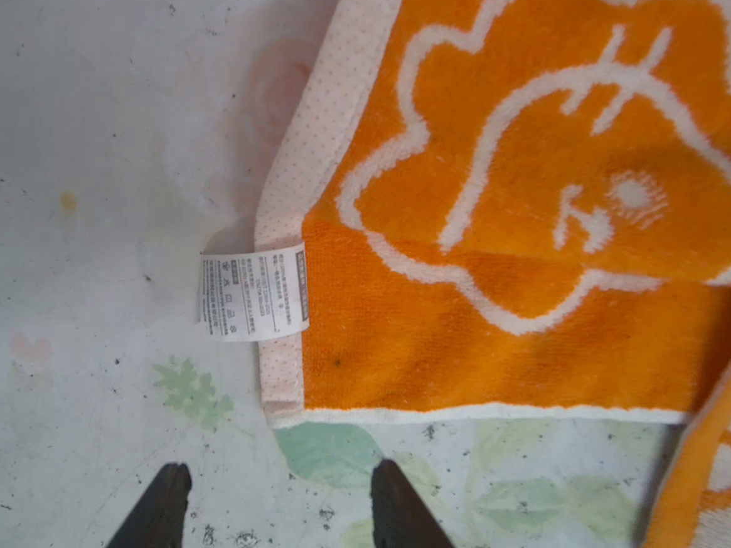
(1) In terms of distance from the camera, does point (x=220, y=541) exceed point (x=312, y=30)? True or false?
Solution: True.
(2) Who's farther from the camera here, point (x=373, y=42) or point (x=549, y=105)?
Solution: Point (x=549, y=105).
(3) distance point (x=220, y=541) and point (x=373, y=42)
Solution: 193 mm.
(4) Estimate the distance from the camera to point (x=249, y=321).
Solution: 148 mm.
(5) Where along the depth axis is point (x=545, y=265), counting from the camera?
Solution: 167 mm.
(6) Estimate depth: point (x=213, y=394).
Solution: 164 mm.
